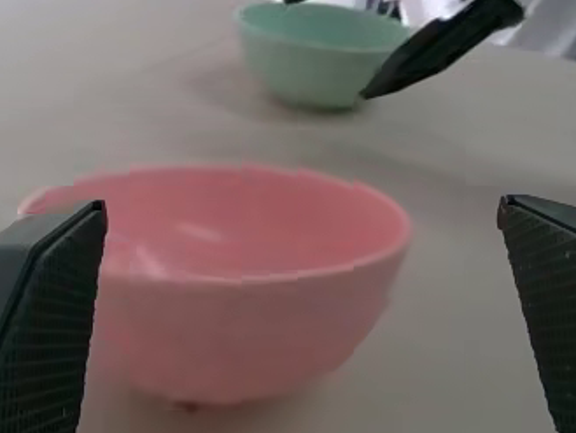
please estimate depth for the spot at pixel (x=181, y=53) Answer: Roughly 0.598 m.
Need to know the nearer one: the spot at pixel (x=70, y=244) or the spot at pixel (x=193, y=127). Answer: The spot at pixel (x=70, y=244).
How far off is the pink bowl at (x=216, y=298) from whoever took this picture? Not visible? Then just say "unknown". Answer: Roughly 0.191 m.
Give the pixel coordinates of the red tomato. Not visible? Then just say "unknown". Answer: unknown
